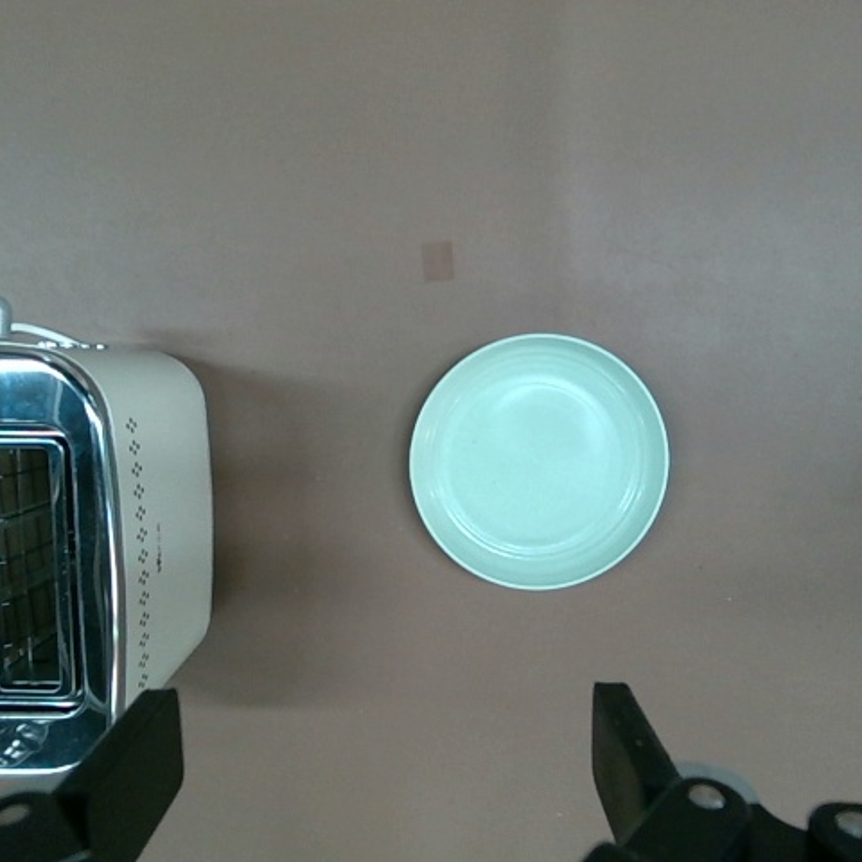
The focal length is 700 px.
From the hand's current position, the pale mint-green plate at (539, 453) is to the right.
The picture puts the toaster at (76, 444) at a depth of 37 cm.
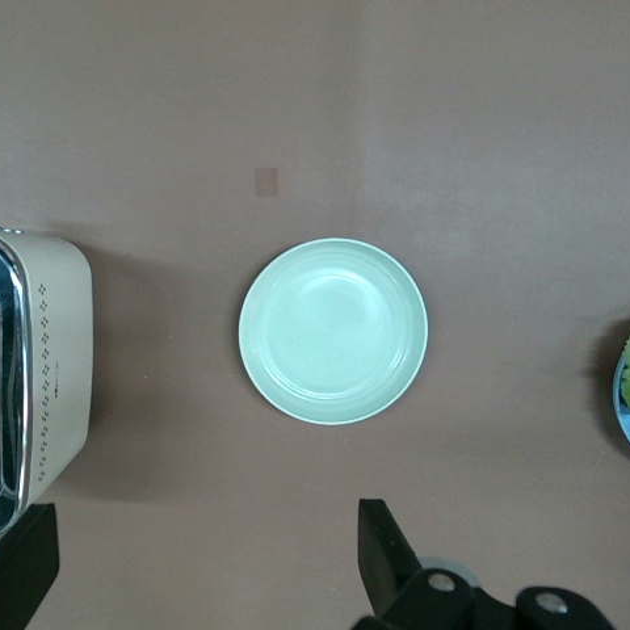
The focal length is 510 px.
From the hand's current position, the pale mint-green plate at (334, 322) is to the right.
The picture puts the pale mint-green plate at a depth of 55 cm.
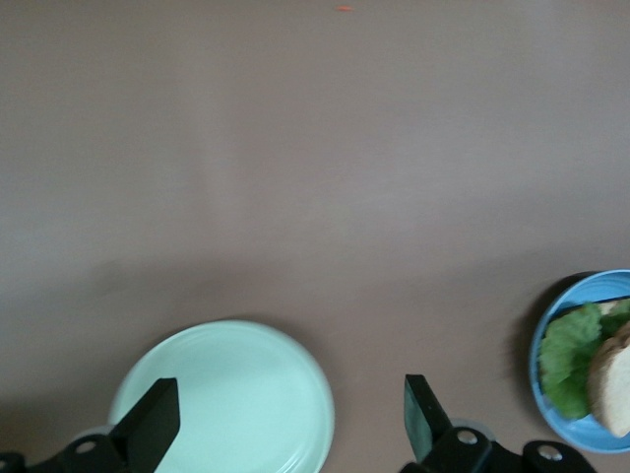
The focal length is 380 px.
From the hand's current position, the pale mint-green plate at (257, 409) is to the left.
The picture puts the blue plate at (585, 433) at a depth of 41 cm.
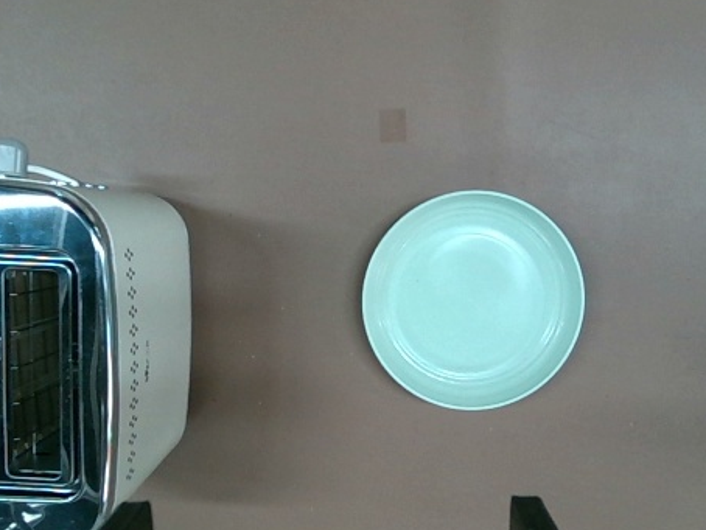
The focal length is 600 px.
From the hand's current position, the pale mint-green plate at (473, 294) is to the right.
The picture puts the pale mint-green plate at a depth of 55 cm.
